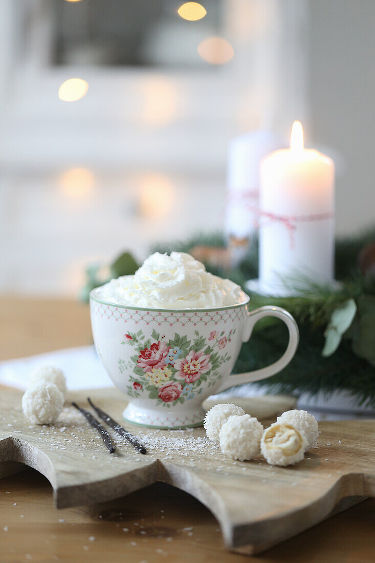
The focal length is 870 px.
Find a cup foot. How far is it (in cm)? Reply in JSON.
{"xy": [163, 417], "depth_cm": 60.3}
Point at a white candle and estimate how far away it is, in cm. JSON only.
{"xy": [295, 214], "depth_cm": 69.6}
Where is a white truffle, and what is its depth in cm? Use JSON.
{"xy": [241, 437], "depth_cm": 53.3}
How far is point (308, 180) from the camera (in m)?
0.693
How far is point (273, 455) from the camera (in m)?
0.526
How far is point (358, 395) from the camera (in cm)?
65.7
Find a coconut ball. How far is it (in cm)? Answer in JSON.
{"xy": [283, 444], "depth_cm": 52.6}
